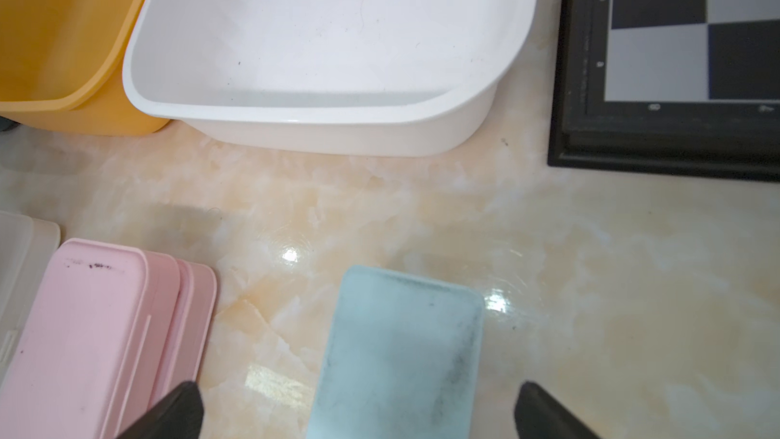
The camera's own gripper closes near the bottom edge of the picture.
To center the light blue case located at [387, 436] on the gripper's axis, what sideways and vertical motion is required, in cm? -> 1.0 centimeters right, 4.0 centimeters down
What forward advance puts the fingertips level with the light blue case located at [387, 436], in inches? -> 0.6 inches
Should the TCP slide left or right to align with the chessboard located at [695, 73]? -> right
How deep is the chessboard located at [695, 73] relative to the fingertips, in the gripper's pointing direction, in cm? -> 9.1 centimeters
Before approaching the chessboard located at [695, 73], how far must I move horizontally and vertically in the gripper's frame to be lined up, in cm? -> 14.4 centimeters right, 7.9 centimeters up
